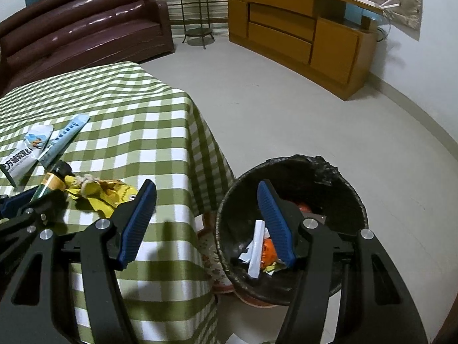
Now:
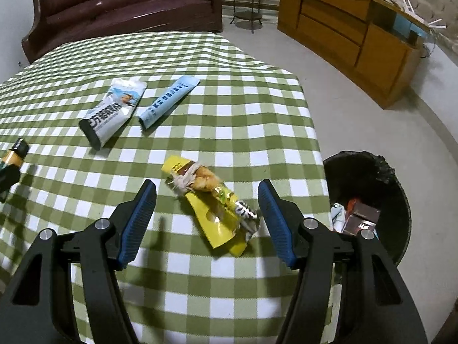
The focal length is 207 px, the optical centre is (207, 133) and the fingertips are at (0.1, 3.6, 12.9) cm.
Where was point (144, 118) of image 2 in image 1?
[40, 159]
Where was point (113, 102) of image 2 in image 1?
[26, 147]
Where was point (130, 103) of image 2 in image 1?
[38, 146]
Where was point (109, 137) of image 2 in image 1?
[22, 177]
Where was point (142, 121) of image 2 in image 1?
[40, 161]
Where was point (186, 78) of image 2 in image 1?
[79, 117]
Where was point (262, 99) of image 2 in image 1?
[135, 127]
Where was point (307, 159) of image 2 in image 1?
[163, 184]
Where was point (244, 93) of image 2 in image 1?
[122, 124]
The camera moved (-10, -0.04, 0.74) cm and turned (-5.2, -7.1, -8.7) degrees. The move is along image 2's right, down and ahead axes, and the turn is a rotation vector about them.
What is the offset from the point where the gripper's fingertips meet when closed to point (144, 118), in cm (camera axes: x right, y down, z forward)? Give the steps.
In image 1: (40, 159)
Lens distortion: too large to triangulate
Estimated depth: about 17.6 cm
Right of the camera: about -5.6 cm
Down from the camera: about -1.3 cm
Offset = (right, down, depth) - fingertips = (-5.6, -1.3, 17.6) - (0.1, 3.6, 12.9) = (-5.7, -4.9, 4.7) cm
If I closed now, would that point be between the fingertips? no
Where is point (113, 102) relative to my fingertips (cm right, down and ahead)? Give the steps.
In image 1: (26, 147)
Lens distortion: too large to triangulate
Estimated depth: about 19.1 cm
Right of the camera: about -9.5 cm
Down from the camera: about -3.0 cm
Offset = (right, down, depth) - fingertips = (-9.5, -3.0, 19.1) - (0.1, 3.6, 12.9) = (-9.6, -6.6, 6.2) cm
If I closed now, would that point be between the fingertips? no
